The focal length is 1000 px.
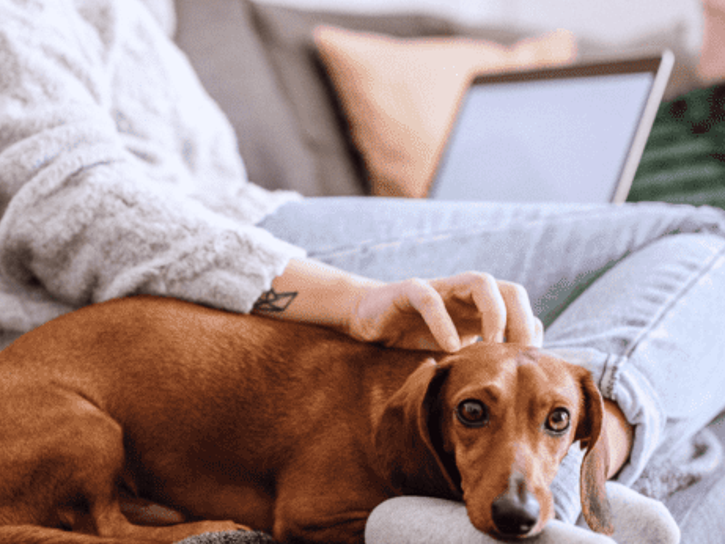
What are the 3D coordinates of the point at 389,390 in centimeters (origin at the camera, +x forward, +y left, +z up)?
(89, -2, -10)

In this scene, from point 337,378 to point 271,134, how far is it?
1031mm

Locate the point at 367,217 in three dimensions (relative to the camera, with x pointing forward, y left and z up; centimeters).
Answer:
(121, 0, 7)

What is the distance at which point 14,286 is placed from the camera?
43.0 inches

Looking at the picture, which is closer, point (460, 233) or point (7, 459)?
point (7, 459)

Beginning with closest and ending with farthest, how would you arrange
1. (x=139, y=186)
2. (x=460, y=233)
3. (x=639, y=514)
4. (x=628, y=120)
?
(x=639, y=514), (x=139, y=186), (x=460, y=233), (x=628, y=120)

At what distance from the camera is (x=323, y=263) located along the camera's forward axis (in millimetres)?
1094

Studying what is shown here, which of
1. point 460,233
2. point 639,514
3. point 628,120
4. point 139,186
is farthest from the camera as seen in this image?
point 628,120

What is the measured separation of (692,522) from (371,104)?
50.9 inches

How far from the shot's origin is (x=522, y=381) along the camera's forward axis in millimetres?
756

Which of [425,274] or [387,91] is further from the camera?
[387,91]

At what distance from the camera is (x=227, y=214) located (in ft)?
3.88

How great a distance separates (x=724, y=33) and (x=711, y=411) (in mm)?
1601

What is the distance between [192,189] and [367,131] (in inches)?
38.4

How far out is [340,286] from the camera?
37.7 inches

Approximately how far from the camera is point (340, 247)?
3.83ft

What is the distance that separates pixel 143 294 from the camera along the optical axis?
38.7 inches

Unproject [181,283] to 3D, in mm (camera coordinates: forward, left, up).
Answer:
(968, 178, -12)

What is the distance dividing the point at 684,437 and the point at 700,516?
110 millimetres

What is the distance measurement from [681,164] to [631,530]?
142cm

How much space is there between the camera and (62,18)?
109cm

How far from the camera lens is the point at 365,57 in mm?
2131

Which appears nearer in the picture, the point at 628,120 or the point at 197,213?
the point at 197,213
